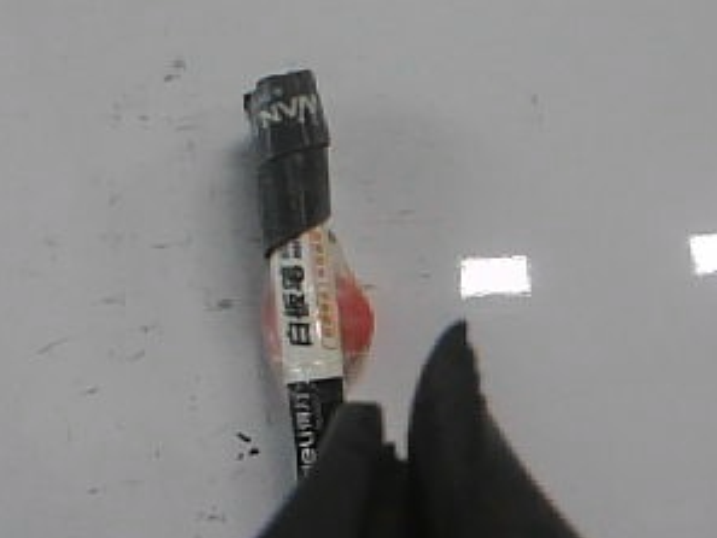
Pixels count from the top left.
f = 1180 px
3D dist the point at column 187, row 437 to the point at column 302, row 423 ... 4.3 centimetres
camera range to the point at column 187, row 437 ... 32.8 centimetres
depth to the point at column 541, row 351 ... 32.9 centimetres
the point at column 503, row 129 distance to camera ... 33.3 centimetres
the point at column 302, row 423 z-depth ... 30.0 centimetres
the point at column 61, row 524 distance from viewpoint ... 32.7 centimetres
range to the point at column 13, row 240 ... 33.3 centimetres
